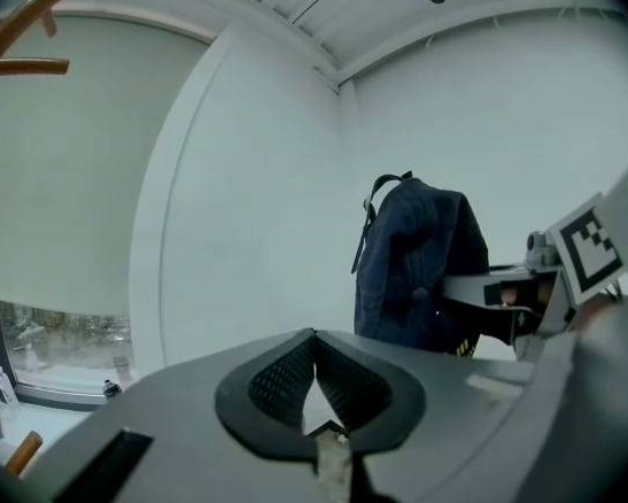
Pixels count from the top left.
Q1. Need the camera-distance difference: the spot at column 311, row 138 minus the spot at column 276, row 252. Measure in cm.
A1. 18.8cm

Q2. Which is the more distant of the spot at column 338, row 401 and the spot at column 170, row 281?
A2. the spot at column 170, row 281

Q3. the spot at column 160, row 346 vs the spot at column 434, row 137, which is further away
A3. the spot at column 434, row 137

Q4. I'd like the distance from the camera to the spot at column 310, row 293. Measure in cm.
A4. 87.5cm

